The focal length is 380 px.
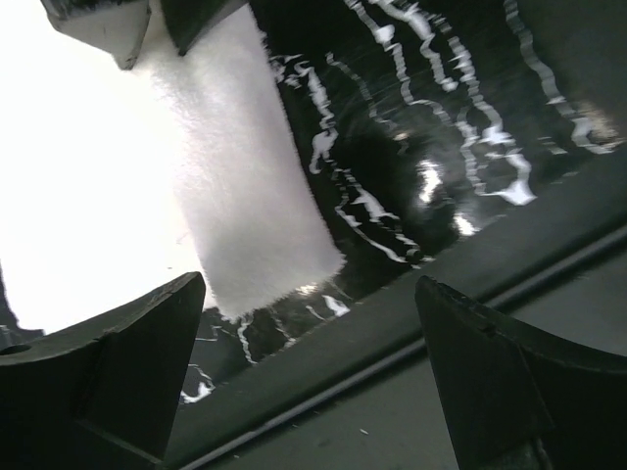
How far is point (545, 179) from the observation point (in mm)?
175

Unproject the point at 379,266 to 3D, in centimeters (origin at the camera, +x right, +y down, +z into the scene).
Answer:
(3.3, 1.5, 19.7)

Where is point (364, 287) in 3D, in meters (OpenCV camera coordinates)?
(0.026, 0.026, 0.201)

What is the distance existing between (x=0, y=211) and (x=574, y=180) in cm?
30.3

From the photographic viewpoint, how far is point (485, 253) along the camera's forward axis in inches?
7.35

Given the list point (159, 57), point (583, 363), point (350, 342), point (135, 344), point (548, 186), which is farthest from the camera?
point (350, 342)

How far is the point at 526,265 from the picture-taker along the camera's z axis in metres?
0.185

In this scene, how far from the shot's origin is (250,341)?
219 mm

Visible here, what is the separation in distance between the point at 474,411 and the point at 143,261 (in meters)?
0.180

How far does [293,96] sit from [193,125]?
0.056m

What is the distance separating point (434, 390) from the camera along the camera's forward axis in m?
0.202

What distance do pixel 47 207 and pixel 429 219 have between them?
8.25 inches

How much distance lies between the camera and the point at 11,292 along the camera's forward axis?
8.81 inches

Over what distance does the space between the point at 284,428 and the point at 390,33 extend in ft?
0.721

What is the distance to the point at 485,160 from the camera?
178mm

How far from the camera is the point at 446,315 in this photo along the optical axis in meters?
0.112

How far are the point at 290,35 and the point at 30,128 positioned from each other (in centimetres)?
15.1

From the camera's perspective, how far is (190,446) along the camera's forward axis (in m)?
0.246

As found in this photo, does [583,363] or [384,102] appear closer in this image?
[583,363]

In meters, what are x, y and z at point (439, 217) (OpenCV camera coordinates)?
(0.061, -0.010, 0.187)

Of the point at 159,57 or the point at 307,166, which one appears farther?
the point at 307,166

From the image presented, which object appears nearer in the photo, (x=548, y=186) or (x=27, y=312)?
(x=548, y=186)

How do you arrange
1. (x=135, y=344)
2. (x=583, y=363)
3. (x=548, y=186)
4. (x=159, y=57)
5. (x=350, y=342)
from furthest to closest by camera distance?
1. (x=350, y=342)
2. (x=548, y=186)
3. (x=159, y=57)
4. (x=135, y=344)
5. (x=583, y=363)
